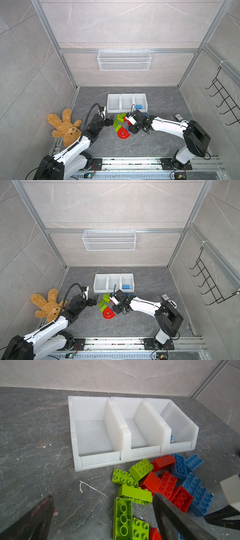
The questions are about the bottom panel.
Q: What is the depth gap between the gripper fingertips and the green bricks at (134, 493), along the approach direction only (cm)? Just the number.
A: 8.3
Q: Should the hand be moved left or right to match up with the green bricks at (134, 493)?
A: right
